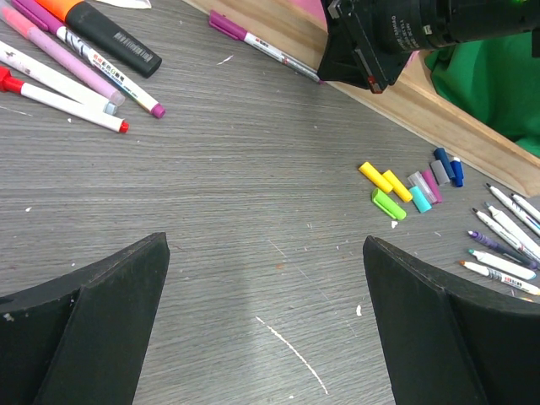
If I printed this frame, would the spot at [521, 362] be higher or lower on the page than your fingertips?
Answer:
Lower
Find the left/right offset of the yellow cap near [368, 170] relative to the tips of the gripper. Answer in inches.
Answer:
Right: 4.1 in
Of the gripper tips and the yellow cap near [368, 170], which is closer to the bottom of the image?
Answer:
The gripper tips
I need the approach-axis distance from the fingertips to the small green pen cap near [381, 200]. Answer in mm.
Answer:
137 mm
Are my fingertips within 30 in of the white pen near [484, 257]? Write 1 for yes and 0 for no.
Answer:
1
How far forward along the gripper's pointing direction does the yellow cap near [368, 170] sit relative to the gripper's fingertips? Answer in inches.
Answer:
6.5 in
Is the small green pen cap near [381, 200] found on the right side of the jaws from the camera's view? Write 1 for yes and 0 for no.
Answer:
1
